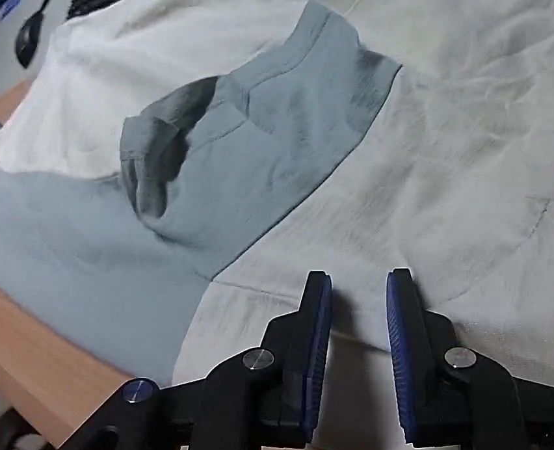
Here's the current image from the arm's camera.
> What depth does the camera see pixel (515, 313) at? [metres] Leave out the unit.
0.102
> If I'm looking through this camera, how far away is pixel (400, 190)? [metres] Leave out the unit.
0.140
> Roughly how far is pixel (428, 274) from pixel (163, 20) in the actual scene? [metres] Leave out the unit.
0.275
